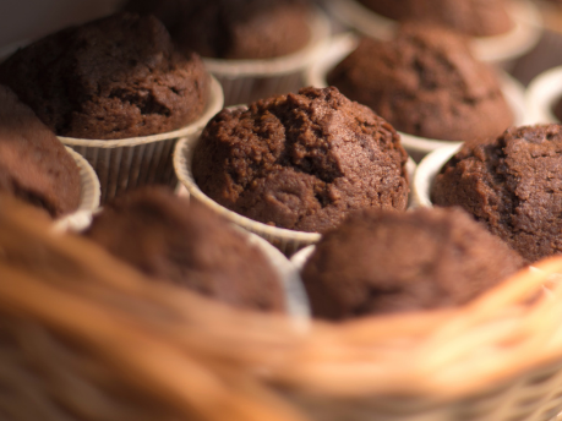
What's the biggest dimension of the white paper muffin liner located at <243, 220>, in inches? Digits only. 2.8
